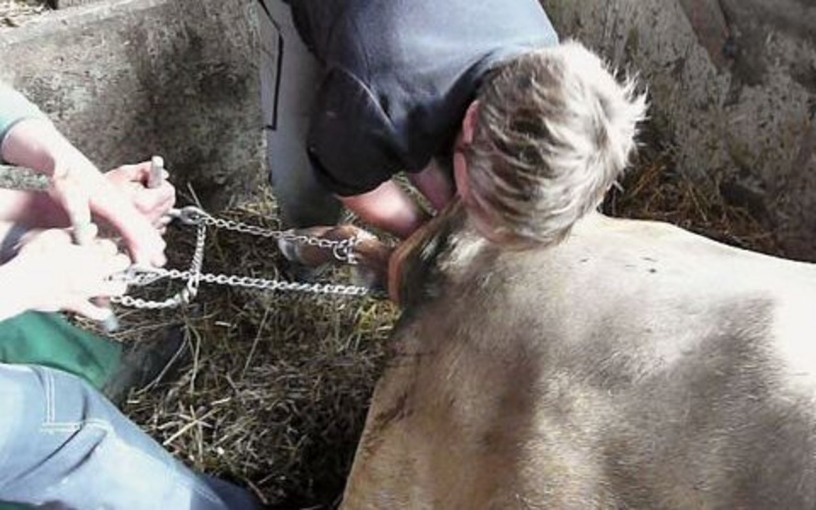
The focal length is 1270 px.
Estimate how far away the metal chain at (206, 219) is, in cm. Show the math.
Opposite edges: (168, 214), (353, 251)
Actual size ≈ 26.2 cm
Size in the image = √((353 − 168)² + (251 − 214)²) = 189 px
Distance = focal length × actual size / size in the image = 1270 × 26.2 / 189 = 176.1 cm
